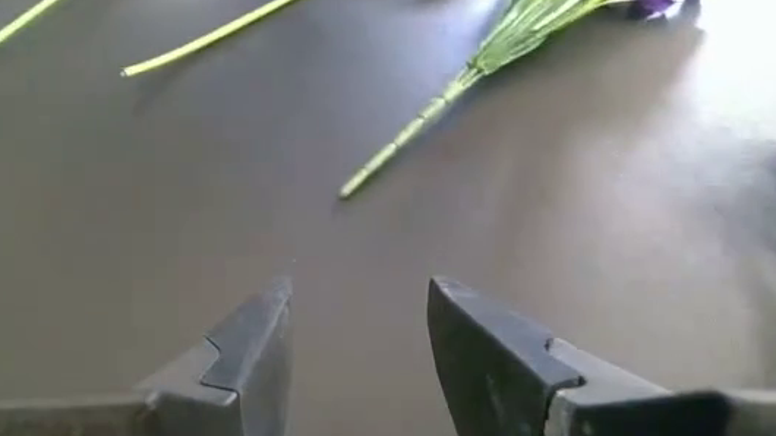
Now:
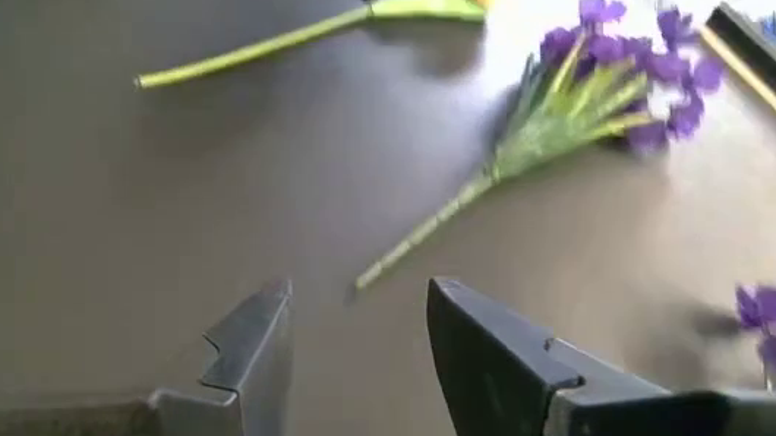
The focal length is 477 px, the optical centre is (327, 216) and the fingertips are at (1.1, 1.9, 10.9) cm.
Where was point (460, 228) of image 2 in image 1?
[450, 122]
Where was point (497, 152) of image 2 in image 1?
[480, 47]
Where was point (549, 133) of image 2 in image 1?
[536, 15]
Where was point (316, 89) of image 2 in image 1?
[296, 44]
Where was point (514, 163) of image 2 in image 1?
[500, 51]
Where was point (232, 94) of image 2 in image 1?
[214, 65]
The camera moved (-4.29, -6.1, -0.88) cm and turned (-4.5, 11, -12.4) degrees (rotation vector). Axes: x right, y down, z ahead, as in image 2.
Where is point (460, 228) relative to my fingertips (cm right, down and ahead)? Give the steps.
Match in image 1: (450, 122)
Lens distortion: small
With the camera's turn undone = (450, 122) rotated by (4.5, -11, 12.4) degrees = (378, 105)
Shift in y = 105 - 228 = -123 px
Pixels from centre = 105 - 216 = -111 px
Depth = (focal length × move down - pixels from centre × move ahead) / shift = (477 × (-6.1) - (-111) × (-0.88)) / (-123) = (-2909.7 - 97.68) / (-123) = -3007.38 / (-123) = 24.5 cm
Right of the camera = (x - centre x) × depth / focal length = (460 - 327) × 24.5 / 477 = 6.8 cm
Down from the camera = (y - centre y) × depth / focal length = (228 - 216) × 24.5 / 477 = 0.6 cm
Offset = (right, down, depth) - fingertips = (6.8, 0.6, 24.5) - (1.1, 1.9, 10.9) = (5.7, -1.3, 13.6) cm
Is that point where the fingertips would close? no
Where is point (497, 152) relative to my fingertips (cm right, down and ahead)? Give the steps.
Match in image 1: (480, 47)
Lens distortion: small
With the camera's turn undone = (480, 47) rotated by (4.5, -11, 12.4) degrees = (423, 40)
Shift in y = 40 - 152 = -112 px
Pixels from centre = 40 - 216 = -176 px
Depth = (focal length × move down - pixels from centre × move ahead) / shift = (477 × (-6.1) - (-176) × (-0.88)) / (-112) = (-2909.7 - 154.88) / (-112) = -3064.58 / (-112) = 27.4 cm
Right of the camera = (x - centre x) × depth / focal length = (497 - 327) × 27.4 / 477 = 9.8 cm
Down from the camera = (y - centre y) × depth / focal length = (152 - 216) × 27.4 / 477 = -3.7 cm
Offset = (right, down, depth) - fingertips = (9.8, -3.7, 27.4) - (1.1, 1.9, 10.9) = (8.7, -5.6, 16.5) cm
Is that point where the fingertips would close? no
